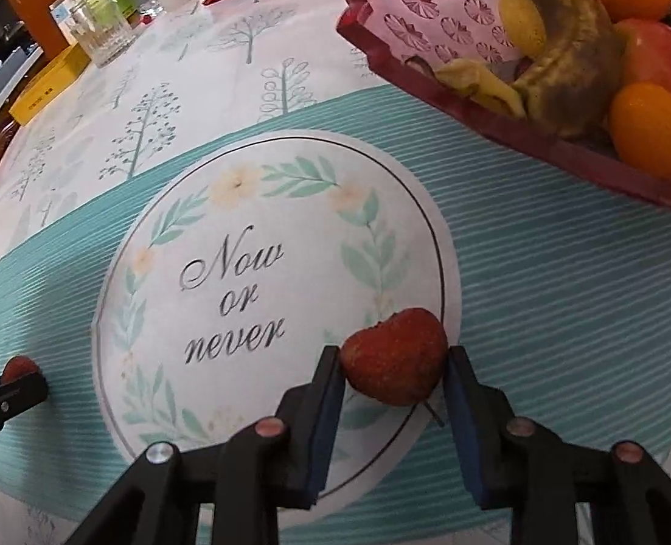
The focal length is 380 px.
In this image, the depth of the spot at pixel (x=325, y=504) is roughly 11.9 cm.
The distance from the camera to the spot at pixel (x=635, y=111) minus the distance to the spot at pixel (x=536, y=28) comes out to -5.9 cm.
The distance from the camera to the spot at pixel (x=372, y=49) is 11.5 cm.
